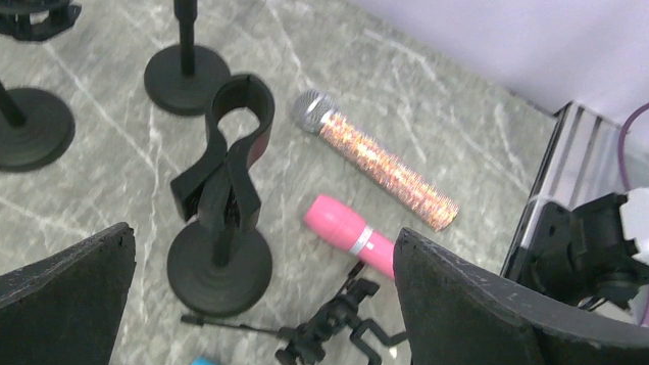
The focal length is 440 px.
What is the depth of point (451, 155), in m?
0.581
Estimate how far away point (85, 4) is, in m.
0.602
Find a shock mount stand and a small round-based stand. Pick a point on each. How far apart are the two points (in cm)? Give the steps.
Shock mount stand: at (335, 317), depth ≈ 37.6 cm
Small round-based stand: at (220, 262), depth ≈ 43.8 cm
Difference in the image plane ≈ 11.2 cm
Depth difference = 43.8 - 37.6 = 6.2 cm
Distance = sqrt(difference in the image plane^2 + depth difference^2) = sqrt(11.2^2 + 6.2^2) = 12.8 cm
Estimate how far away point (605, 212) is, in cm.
40.9
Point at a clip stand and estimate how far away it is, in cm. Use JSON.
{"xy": [188, 73], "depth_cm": 54.9}
